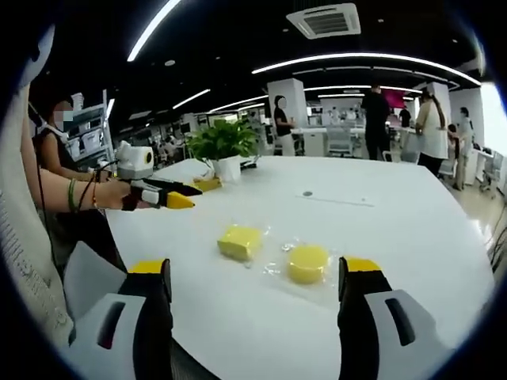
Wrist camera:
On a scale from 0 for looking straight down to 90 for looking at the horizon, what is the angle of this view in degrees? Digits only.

68

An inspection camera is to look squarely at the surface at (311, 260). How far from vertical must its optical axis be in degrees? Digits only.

3

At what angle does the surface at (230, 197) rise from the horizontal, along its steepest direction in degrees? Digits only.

0

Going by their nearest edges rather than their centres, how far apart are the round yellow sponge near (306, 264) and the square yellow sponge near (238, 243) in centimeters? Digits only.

9.0

